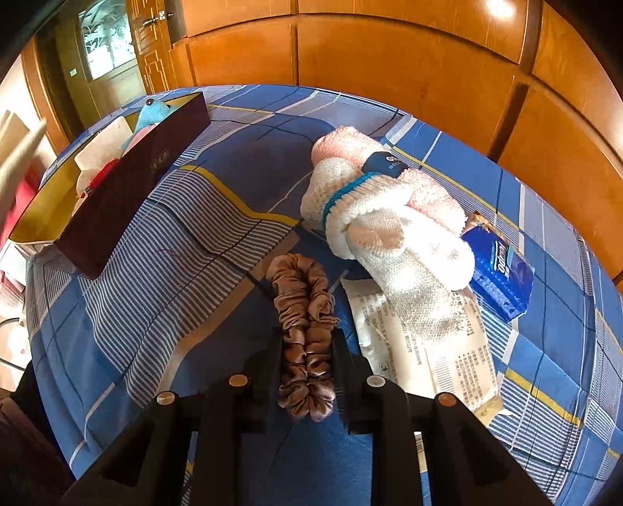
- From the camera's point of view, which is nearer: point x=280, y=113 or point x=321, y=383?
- Point x=321, y=383
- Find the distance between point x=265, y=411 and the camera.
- ~6.8 centimetres
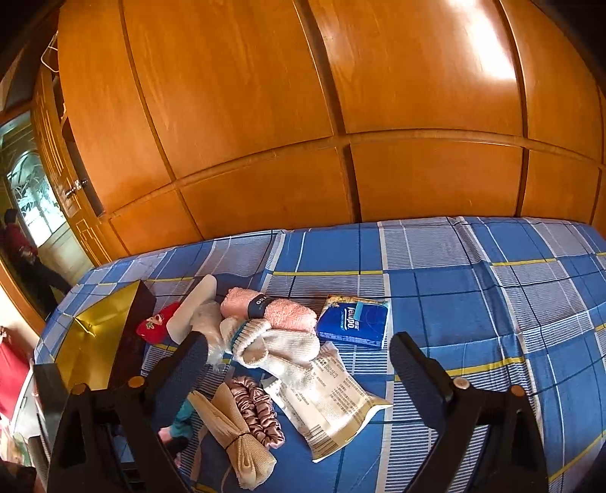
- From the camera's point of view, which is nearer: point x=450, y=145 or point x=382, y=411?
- Point x=382, y=411
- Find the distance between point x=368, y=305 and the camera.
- ~24.7 centimetres
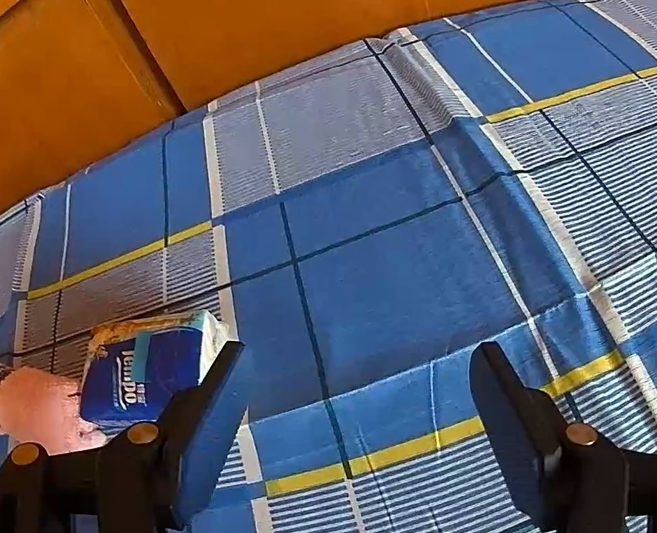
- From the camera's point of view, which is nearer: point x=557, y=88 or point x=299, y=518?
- Point x=299, y=518
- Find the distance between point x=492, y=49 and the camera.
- ~27.2 centimetres
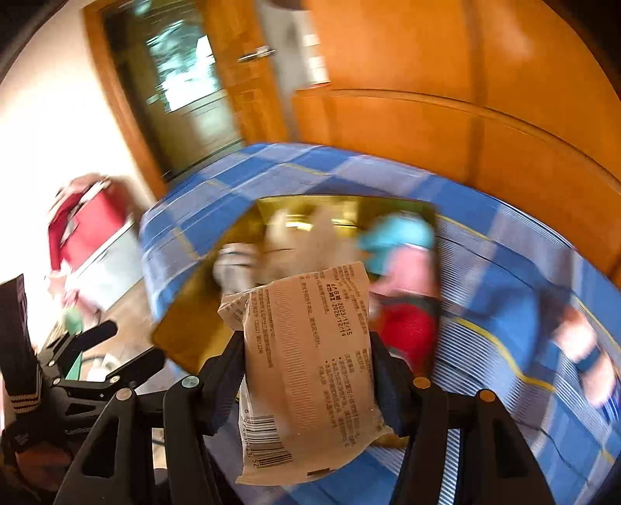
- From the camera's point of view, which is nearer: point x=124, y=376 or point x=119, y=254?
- Point x=124, y=376
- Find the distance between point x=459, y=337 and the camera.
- ~19.4 centimetres
